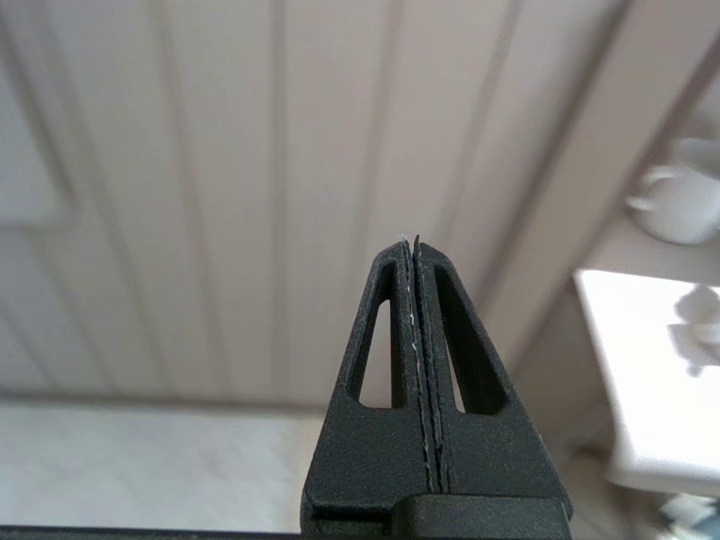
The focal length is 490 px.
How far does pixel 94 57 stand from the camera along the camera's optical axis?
54.1 centimetres

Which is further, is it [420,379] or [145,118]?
[145,118]

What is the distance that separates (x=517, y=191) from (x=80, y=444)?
38.85 inches

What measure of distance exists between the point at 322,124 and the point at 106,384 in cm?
77.4

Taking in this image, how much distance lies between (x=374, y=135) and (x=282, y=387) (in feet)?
2.115

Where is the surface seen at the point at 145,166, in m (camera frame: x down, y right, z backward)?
(-0.135, -0.277, -0.645)

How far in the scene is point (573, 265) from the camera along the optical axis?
51.7cm

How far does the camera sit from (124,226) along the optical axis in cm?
71.8

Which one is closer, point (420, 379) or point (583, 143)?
point (420, 379)

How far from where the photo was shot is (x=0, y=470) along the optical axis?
3.208ft

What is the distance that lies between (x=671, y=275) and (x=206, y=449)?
922mm

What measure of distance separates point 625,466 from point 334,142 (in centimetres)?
46.9

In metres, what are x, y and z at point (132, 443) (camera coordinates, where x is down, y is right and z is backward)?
(0.365, -0.476, -1.036)

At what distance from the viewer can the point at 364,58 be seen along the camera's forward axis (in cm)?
54.5

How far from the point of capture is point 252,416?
1.110m

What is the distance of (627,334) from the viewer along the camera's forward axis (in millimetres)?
474

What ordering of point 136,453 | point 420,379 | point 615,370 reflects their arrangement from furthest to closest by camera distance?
1. point 136,453
2. point 615,370
3. point 420,379

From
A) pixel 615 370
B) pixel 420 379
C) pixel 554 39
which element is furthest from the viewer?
pixel 554 39

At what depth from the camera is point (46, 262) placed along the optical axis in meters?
0.769

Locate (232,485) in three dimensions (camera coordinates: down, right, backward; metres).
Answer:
(0.443, -0.261, -1.007)

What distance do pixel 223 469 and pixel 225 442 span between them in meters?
0.060

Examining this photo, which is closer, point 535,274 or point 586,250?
point 586,250

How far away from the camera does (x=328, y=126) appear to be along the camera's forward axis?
606mm
